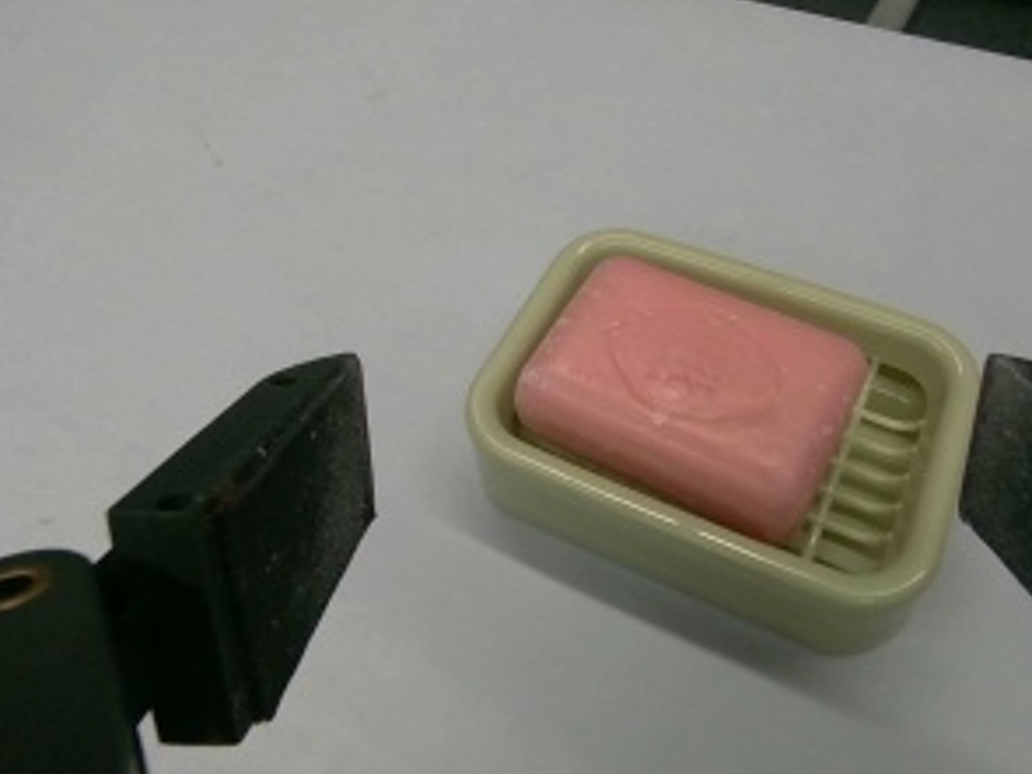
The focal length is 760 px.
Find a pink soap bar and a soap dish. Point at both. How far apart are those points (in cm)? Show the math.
Pink soap bar: at (683, 387), depth ~ 18.3 cm
Soap dish: at (830, 590), depth ~ 16.7 cm
Difference across the image ~ 5.4 cm
Depth difference = 18.3 - 16.7 = 1.6 cm
Distance = sqrt(difference across the image**2 + depth difference**2) = sqrt(5.4**2 + 1.6**2) = 5.6 cm
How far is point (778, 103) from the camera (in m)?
0.306
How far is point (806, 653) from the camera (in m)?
0.190
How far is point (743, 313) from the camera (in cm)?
19.3
